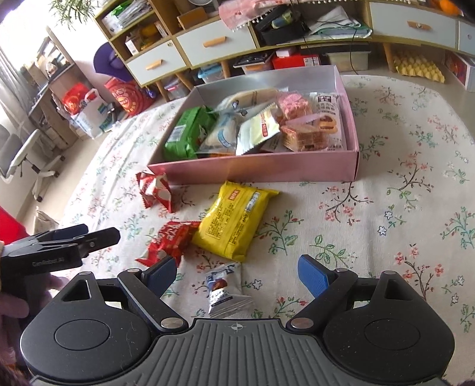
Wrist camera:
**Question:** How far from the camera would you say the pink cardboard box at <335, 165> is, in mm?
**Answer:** I'd estimate 198 mm.

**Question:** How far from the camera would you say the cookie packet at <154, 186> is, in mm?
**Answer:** I'd estimate 263 mm.

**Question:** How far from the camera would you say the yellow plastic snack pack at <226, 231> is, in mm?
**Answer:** I'd estimate 210 mm.

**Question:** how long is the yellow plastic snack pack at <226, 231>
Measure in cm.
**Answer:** 8 cm end to end.

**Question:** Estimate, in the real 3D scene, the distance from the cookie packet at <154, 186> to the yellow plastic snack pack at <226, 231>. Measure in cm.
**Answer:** approx 12 cm

